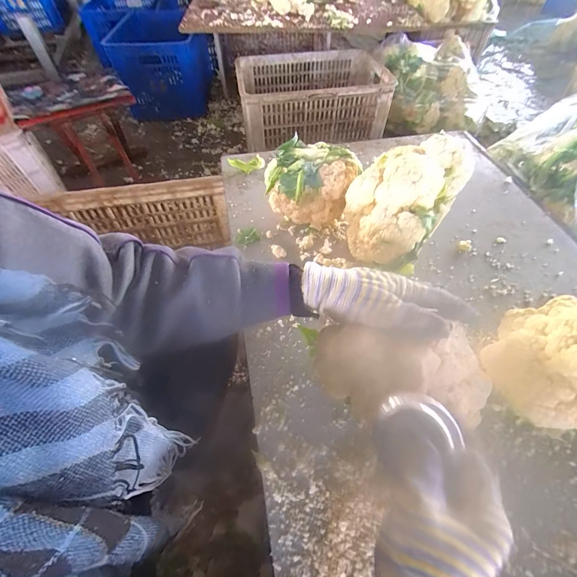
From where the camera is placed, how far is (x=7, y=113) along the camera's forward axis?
983 millimetres

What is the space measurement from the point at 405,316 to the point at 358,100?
3.298ft

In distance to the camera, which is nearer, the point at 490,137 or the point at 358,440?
the point at 358,440

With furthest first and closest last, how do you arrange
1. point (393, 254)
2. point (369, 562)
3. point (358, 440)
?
point (393, 254)
point (358, 440)
point (369, 562)

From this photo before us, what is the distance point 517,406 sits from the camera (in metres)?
0.304

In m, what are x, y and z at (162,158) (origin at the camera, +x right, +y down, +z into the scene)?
(-0.522, -0.539, 1.245)

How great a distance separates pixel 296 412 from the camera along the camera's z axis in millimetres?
358

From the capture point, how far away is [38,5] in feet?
5.756

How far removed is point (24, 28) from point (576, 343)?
6.889 feet

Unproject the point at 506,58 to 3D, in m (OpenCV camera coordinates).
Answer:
(1.373, -1.448, 1.893)

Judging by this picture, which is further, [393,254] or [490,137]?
[490,137]

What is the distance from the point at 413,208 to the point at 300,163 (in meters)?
0.181

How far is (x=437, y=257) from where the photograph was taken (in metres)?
0.500

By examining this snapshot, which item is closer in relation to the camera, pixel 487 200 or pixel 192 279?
pixel 192 279

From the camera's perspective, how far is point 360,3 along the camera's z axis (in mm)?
1238

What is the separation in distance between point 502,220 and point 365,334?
0.448 m

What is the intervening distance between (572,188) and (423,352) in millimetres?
701

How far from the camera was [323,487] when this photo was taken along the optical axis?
12.21 inches

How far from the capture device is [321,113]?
1.050m

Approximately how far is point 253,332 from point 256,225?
22.0 centimetres

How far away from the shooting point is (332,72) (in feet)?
4.019

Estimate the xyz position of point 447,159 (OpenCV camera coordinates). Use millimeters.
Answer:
(206, -168, 390)

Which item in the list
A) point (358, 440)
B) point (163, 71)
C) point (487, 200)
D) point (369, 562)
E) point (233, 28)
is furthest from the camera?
point (163, 71)
